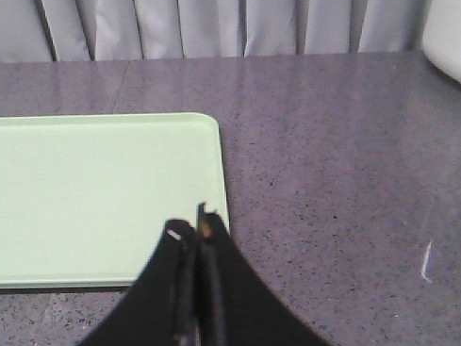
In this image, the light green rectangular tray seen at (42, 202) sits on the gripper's left.
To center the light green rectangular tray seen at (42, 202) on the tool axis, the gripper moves 14.0 cm left and 15.1 cm down.
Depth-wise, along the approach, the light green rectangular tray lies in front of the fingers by 28.7 cm.
